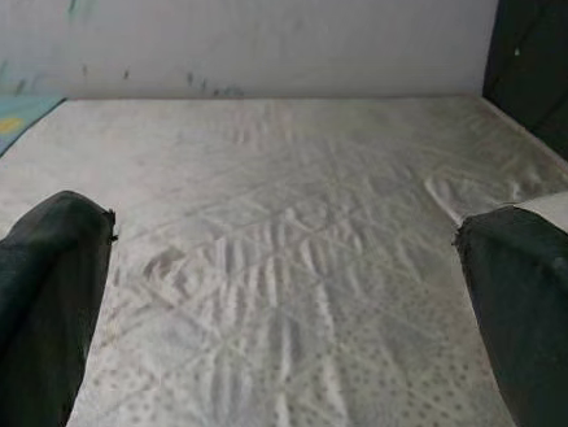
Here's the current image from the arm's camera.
What is the true 3D distance from the spot at 353,184 to the spot at 297,229? A rough figure will do. approximately 198 millimetres
The spot at 519,139 to the spot at 464,425, how far? A rough figure will do. approximately 844 millimetres
I need the actual distance from the spot at 142,357 to the spot at 374,258, not the on-screen one. A rough figure will do. approximately 376 millimetres
distance camera the spot at 400,417
A rough figure will do. approximately 566 millimetres
From the camera, how far is the spot at 519,139? A rough figure will do. approximately 1231 millimetres
How much distance separates the camera from the spot at 464,425? A rough figure will do. approximately 564 millimetres
distance from camera to the spot at 142,357? A rough figure will do. approximately 618 millimetres
